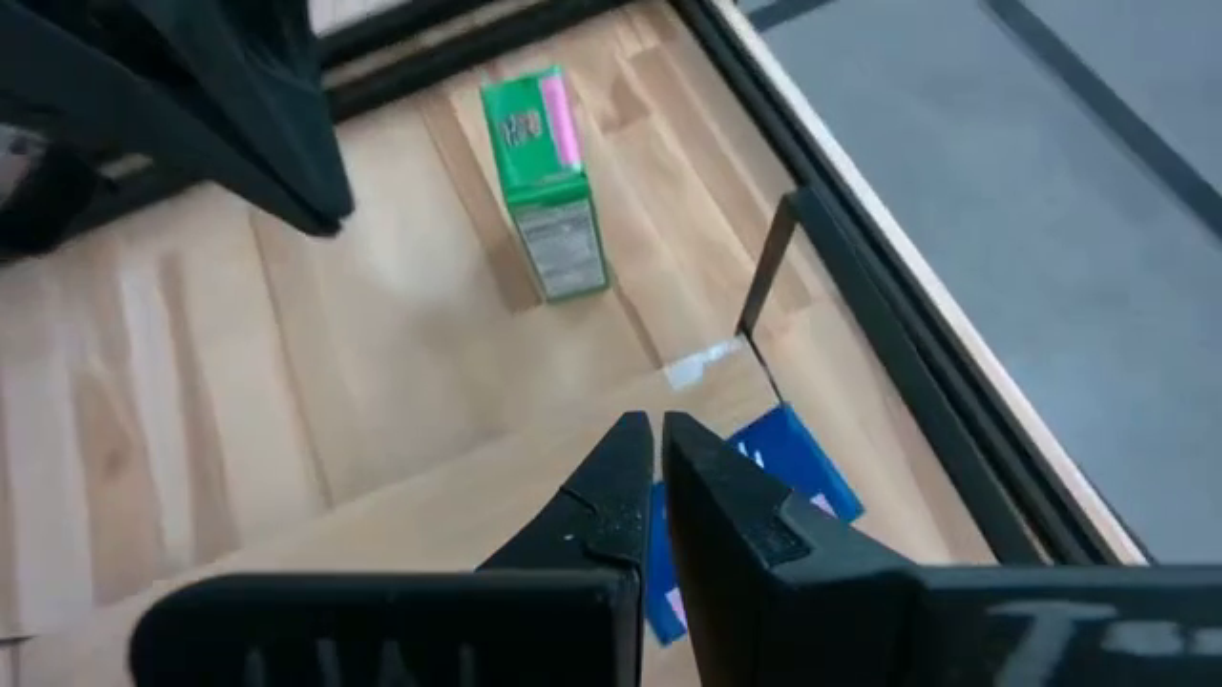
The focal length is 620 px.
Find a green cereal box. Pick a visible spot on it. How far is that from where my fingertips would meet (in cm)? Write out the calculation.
Where the fingertips would meet: pixel (667, 446), depth ~ 10.9 cm
Green cereal box: pixel (545, 184), depth ~ 28.6 cm
Forward = object depth - fingertip depth = 28.6 - 10.9 = 17.7 cm
Right of the fingertips ~ -3.9 cm
Down from the fingertips ~ -9.0 cm
Total distance = sqrt(forward**2 + right**2 + down**2) = sqrt(17.7**2 + (-3.9)**2 + (-9.0)**2) = 20.2 cm
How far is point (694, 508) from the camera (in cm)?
8.1
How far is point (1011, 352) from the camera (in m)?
1.243
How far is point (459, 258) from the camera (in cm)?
41.4
